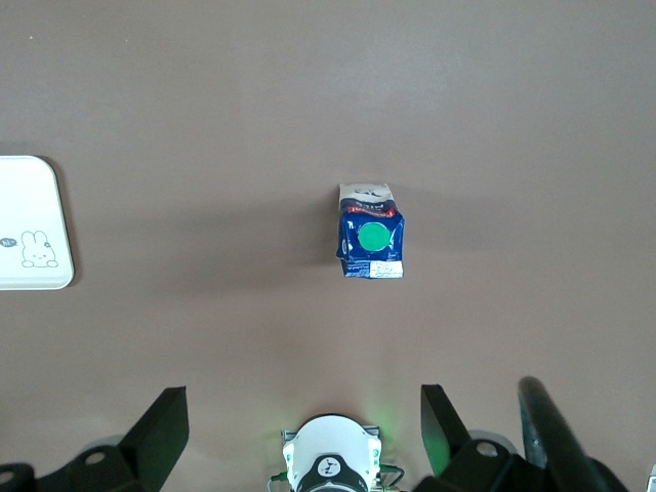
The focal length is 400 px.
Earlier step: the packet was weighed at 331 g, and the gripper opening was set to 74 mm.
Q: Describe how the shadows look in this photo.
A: Soft and diffuse
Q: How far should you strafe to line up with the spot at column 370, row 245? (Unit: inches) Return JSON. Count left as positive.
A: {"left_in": -2}
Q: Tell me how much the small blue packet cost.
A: I can't tell what the packet cost, as no price can be made out in the photo.
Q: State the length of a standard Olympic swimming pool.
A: A standard Olympic swimming pool is 50 metres long.
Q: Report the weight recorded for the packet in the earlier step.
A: The packet's recorded weight was 331 g.
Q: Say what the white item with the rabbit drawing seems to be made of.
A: It seems to be made of smooth, hard plastic.
